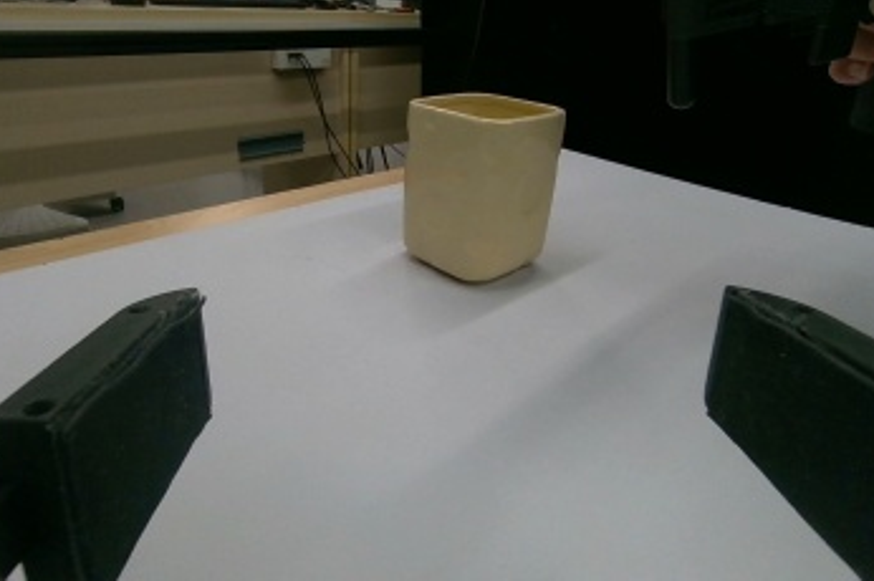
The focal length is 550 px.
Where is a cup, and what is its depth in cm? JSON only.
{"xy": [483, 137], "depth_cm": 31.8}
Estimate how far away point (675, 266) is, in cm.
41.0
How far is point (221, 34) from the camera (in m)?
1.093
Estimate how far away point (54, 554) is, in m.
0.060
